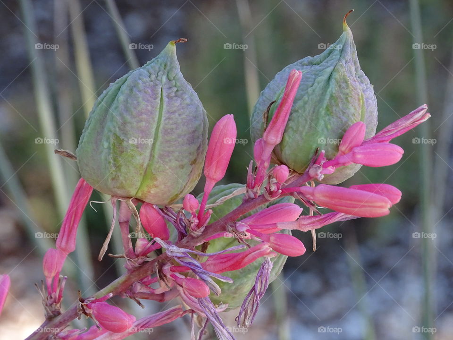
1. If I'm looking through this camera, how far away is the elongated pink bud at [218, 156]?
Approximately 17.8 centimeters.
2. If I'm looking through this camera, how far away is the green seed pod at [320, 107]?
Approximately 17.8 centimeters.
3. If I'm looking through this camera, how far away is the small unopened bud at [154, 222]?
Approximately 18.1 centimeters.
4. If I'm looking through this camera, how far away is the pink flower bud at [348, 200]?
Approximately 16.5 centimeters.
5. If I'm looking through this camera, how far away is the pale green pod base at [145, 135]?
Approximately 17.5 centimeters.
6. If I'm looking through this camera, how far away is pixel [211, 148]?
Approximately 17.7 centimeters.
